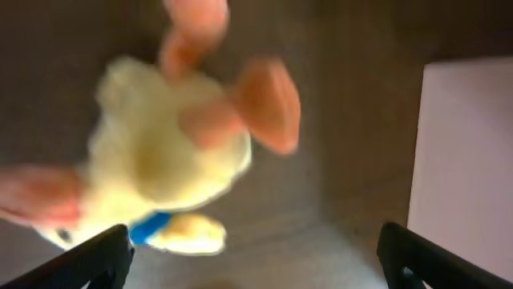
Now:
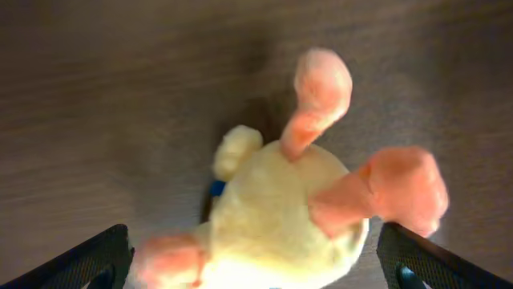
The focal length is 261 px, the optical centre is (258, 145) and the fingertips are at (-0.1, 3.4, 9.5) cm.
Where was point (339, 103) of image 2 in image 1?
[209, 19]
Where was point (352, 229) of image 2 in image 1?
[229, 145]
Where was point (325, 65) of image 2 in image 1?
out of view
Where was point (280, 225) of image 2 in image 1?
[149, 134]
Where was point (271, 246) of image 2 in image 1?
[141, 156]
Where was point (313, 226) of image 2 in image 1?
[183, 137]
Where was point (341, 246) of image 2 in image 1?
[216, 159]
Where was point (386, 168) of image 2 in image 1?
[245, 83]
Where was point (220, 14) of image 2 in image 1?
out of view
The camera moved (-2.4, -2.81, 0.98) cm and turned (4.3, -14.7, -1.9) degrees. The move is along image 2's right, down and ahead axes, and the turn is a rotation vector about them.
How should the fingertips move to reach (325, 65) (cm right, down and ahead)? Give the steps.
Match in image 1: out of view, so can't triangulate
Depth ≈ 9.5 cm
Right of the camera = (x - centre x) · depth / focal length = (325 - 258) · 9.5 / 261 = 2.4 cm
Down from the camera = (y - centre y) · depth / focal length = (65 - 145) · 9.5 / 261 = -2.9 cm
Offset = (right, down, depth) - fingertips = (2.4, -2.9, 9.5) - (-0.1, 3.4, 9.5) = (2.5, -6.3, 0.0) cm
Is that point where the fingertips would close? no
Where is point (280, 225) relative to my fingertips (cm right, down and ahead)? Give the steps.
Match in image 1: (149, 134)
Lens distortion: small
With the camera's turn undone = (149, 134) rotated by (-4.3, 14.7, 1.9) degrees = (222, 151)
Disparity in y = 151 - 225 = -74 px
Pixels from centre = 151 - 145 = 6 px
Depth = (focal length · move down - pixels from centre · move ahead) / disparity = (261 · (-2.81) - 6 · 0.98) / (-74) = (-733.41 - 5.88) / (-74) = -739.29 / (-74) = 10.0 cm
Right of the camera = (x - centre x) · depth / focal length = (280 - 258) · 10.0 / 261 = 0.8 cm
Down from the camera = (y - centre y) · depth / focal length = (225 - 145) · 10.0 / 261 = 3.1 cm
Offset = (right, down, depth) - fingertips = (0.8, 3.1, 10.0) - (-0.1, 3.4, 9.5) = (0.9, -0.3, 0.5) cm
Is that point where the fingertips would close? maybe
